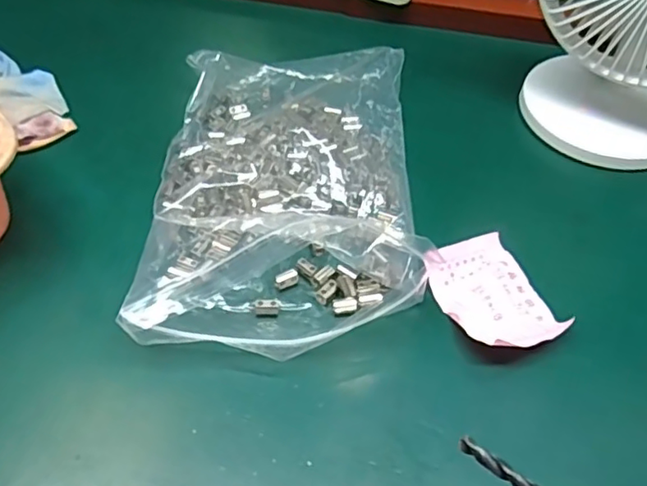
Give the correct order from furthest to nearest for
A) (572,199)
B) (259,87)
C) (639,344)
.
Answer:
(259,87), (572,199), (639,344)

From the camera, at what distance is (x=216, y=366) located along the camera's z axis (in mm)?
351

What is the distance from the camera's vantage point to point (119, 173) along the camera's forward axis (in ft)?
1.480

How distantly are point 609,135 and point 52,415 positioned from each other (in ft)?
1.452

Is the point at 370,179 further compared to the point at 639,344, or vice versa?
the point at 370,179

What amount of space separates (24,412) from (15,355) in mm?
37

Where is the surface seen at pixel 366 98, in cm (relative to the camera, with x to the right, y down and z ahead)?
(3.5, -11.9, 49.6)

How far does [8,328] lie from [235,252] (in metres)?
0.142

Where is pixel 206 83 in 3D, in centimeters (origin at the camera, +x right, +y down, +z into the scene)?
(-9.4, -12.8, 48.4)

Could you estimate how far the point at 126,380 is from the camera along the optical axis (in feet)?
1.120

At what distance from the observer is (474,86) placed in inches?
21.02

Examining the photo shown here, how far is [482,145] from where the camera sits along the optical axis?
19.62 inches

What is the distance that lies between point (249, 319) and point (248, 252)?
0.051 meters

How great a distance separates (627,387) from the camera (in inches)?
14.18

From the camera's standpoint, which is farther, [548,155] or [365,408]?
[548,155]

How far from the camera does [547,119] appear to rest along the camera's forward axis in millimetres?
498

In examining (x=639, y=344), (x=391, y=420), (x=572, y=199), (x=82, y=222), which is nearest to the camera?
(x=391, y=420)

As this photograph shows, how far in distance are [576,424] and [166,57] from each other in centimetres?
44.5

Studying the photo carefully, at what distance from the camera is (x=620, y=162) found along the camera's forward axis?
471mm

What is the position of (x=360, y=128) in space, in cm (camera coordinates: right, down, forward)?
(2.9, -9.2, 48.5)

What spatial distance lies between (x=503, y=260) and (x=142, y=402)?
244 millimetres

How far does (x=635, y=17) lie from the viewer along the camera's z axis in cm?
42.2

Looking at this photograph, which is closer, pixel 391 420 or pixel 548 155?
pixel 391 420
